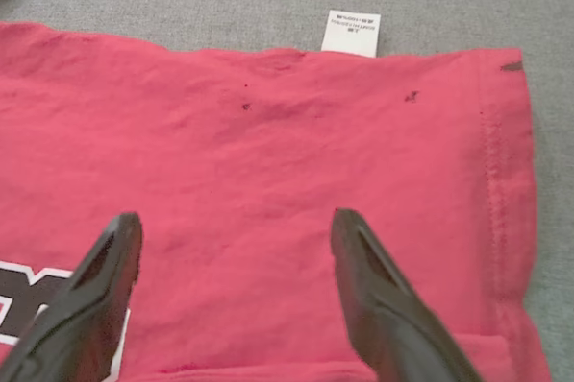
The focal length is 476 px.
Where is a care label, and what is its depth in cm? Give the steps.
Pixel: (351, 33)
Edge pixels: (326, 29), (378, 36)
Size in the image = √((378 − 326)² + (36 − 29)²) = 52 px
Physical size ≈ 2.6 cm
Depth = focal length × physical size ÷ size in the image = 476 × 2.6 ÷ 52 = 23.8 cm
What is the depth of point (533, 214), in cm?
16.4
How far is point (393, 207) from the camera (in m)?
0.170
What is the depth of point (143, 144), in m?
0.198
